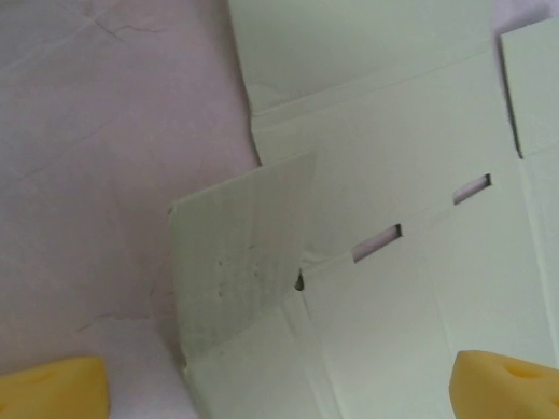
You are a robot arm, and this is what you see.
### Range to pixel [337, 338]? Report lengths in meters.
Approx. 0.123 m.

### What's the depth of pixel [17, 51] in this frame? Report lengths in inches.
Approx. 3.2 in.

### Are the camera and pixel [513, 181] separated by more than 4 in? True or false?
True.

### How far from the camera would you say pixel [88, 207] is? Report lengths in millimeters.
Approx. 90 mm.

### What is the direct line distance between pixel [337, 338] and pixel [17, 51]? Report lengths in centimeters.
Approx. 10.5 cm.

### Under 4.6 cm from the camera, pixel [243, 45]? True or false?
False.

